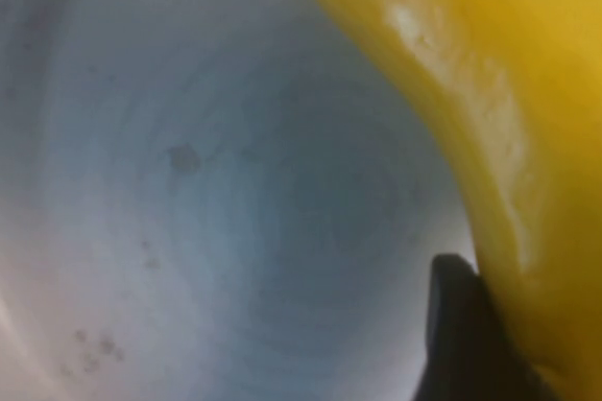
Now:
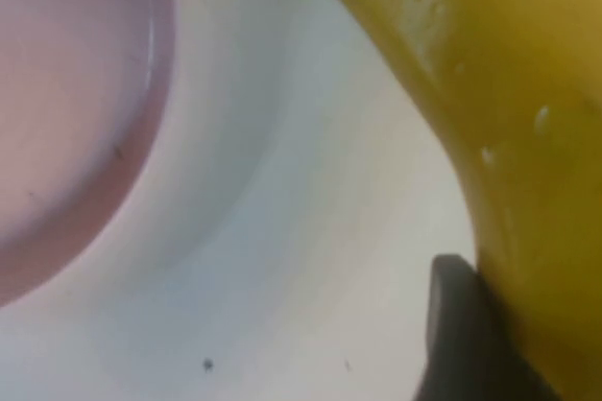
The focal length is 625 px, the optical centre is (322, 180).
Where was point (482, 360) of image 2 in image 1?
on the gripper
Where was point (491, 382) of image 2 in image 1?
on the gripper
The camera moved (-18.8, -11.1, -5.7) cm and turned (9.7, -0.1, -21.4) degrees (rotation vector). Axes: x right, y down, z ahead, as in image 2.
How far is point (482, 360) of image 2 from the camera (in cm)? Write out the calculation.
Match in image 1: it moves with the camera, so can't triangulate
Depth ≈ 7.9 cm
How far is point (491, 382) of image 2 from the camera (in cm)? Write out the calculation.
Match in image 1: it moves with the camera, so can't triangulate
Depth ≈ 7.4 cm
